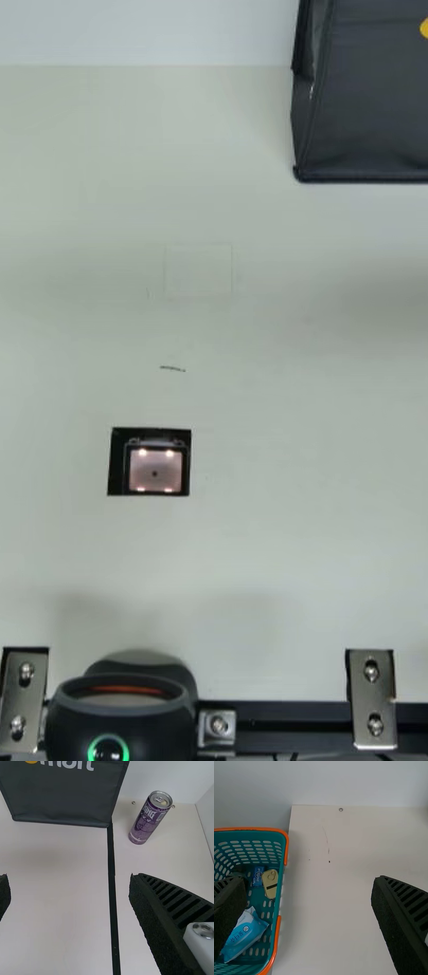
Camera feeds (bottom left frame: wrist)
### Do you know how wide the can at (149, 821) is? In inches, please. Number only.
2.1

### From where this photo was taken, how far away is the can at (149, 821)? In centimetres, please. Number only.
42.8

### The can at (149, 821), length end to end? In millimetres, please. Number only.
154

